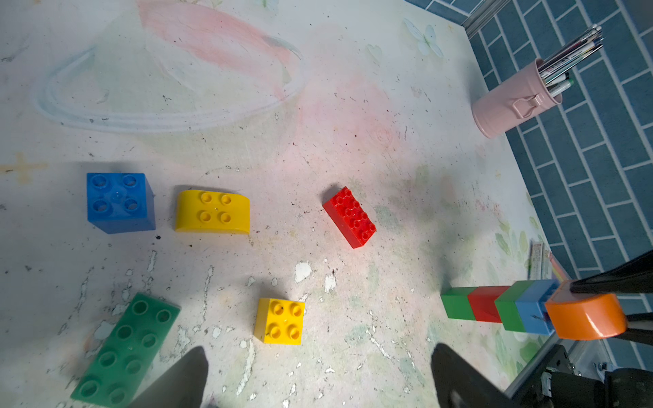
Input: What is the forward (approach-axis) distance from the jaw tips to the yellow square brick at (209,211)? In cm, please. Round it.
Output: About 12 cm, forward only.
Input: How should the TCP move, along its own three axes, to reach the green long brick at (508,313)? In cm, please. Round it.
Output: Move 21 cm right, 11 cm down and 12 cm forward.
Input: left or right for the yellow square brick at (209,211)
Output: Left, I think.
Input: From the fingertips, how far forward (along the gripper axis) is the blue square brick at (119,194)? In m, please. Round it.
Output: Close to 0.09 m.
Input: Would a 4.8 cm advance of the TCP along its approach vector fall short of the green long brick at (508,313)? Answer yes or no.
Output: Yes.
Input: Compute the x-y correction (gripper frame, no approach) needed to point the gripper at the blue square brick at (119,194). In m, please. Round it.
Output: Shift 0.14 m left and 0.03 m up.
